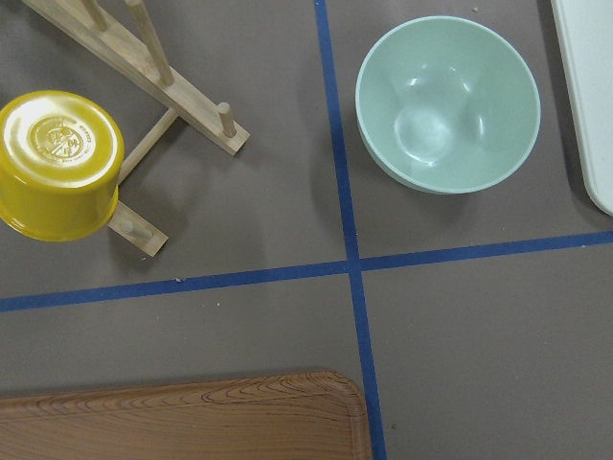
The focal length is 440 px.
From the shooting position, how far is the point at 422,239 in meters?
0.36

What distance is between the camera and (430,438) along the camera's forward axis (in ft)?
1.10

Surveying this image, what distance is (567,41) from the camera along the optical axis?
381 millimetres

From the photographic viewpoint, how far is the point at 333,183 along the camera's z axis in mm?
362

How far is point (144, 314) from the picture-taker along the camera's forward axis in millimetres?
338

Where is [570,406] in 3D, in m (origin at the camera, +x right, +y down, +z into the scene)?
(0.206, 0.136, 0.345)

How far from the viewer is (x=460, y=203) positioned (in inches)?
14.33

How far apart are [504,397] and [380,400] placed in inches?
3.81

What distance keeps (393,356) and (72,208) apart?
0.25 m

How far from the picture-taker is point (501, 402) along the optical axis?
1.124 feet

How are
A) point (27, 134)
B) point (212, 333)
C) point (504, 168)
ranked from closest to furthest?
point (27, 134), point (504, 168), point (212, 333)

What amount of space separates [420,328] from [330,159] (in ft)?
0.50

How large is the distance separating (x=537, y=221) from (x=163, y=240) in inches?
11.78

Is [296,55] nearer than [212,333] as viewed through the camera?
No

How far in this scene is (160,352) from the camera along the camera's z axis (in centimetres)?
33.4

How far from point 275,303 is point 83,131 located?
178mm

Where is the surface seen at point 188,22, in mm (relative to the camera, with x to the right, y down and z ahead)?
(-100, -177, 376)

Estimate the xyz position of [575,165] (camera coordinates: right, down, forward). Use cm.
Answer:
(22.6, -5.6, 37.4)

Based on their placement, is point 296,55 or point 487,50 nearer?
point 487,50

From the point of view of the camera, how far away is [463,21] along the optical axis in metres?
0.32

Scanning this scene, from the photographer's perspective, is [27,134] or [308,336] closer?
[27,134]

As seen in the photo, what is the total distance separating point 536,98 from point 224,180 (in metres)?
0.24

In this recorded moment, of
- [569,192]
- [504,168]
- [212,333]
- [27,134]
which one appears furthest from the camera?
[569,192]
